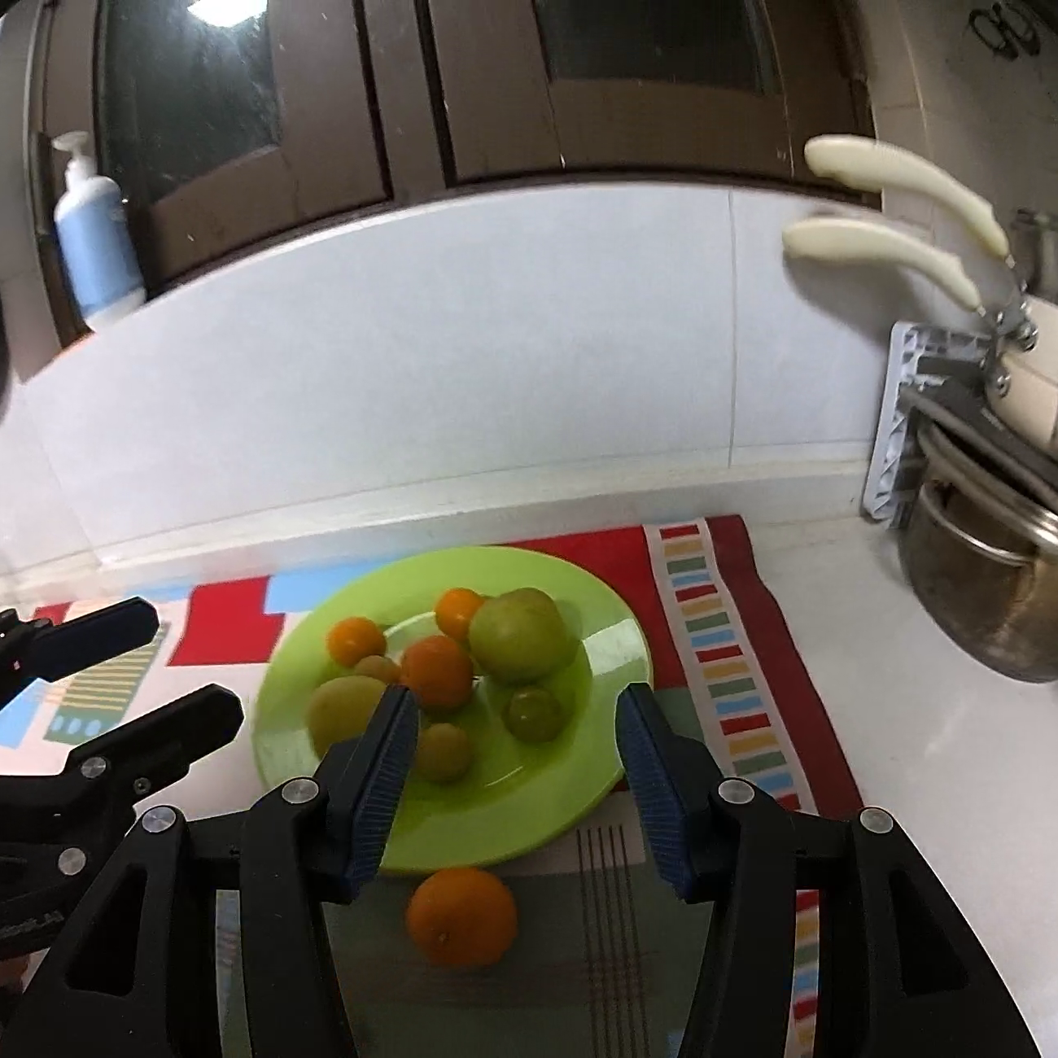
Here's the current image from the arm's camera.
[request] To get the green plate at (574, 782) over to the big yellow-green fruit at (344, 706), would it have to go right or left in the image?
[reply] Left
[request] Left or right: which way does the small dark green fruit at (533, 714) travel to reach the big yellow-green fruit at (344, 706) in this shot?
[reply] Left
[request] Robot gripper fingers open to 2 cm: is the green pear-like fruit at (519, 636) too wide to fit between them?
[reply] Yes
[request] The green pear-like fruit at (519, 636) stays put; if you carried the big yellow-green fruit at (344, 706) there, would you move it right or left across the image?
[reply] Right
[request] Quick check: is the small dark green fruit at (533, 714) narrow enough for fingers that open to 1 cm?
[reply] No
